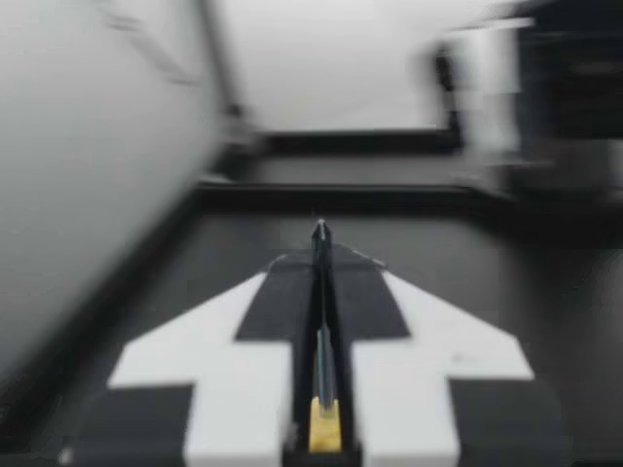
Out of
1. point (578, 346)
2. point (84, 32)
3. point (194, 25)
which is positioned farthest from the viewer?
point (194, 25)

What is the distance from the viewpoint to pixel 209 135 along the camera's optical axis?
809mm

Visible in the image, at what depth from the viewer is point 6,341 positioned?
47.1cm

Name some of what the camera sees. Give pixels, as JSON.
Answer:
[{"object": "shaft", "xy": [326, 368]}]

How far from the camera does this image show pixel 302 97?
889 mm

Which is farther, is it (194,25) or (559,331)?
(194,25)

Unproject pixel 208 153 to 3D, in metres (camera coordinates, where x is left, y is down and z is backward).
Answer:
(0.158, -0.100, -0.806)

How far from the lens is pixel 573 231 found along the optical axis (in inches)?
22.75

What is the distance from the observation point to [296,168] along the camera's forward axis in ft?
2.600

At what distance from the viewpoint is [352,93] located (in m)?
0.889

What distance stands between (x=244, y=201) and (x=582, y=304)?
0.387m

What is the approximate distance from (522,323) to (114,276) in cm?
36.8

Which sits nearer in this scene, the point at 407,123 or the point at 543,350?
the point at 543,350

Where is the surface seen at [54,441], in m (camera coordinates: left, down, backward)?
(0.194, 0.148, -0.434)

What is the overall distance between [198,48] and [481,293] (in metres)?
0.481

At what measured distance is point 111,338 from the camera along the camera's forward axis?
52.8 centimetres

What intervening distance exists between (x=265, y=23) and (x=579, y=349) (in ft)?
1.944

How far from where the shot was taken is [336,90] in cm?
88.6
